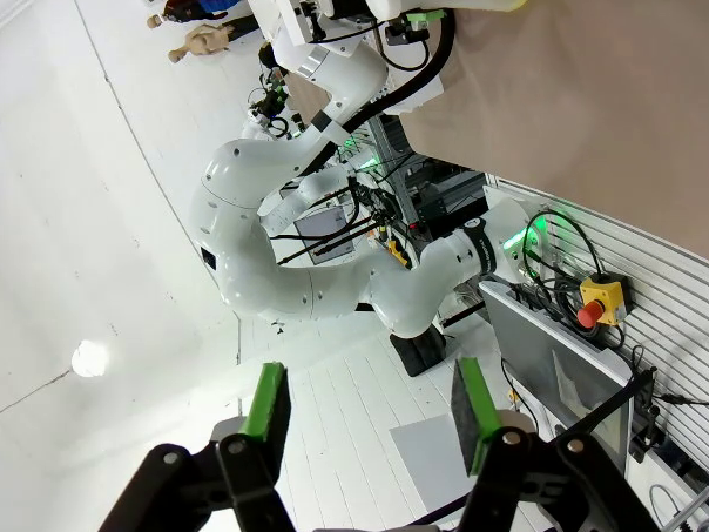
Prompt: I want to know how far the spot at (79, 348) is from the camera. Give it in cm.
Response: Roughly 423 centimetres

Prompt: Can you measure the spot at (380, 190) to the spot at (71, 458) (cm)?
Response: Roughly 433 centimetres

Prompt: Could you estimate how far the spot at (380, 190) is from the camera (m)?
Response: Roughly 2.09 metres

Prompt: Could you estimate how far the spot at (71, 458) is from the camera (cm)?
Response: Roughly 357 centimetres

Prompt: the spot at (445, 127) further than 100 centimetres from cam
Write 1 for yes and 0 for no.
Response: 0

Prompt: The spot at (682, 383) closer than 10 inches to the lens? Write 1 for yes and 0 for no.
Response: 0

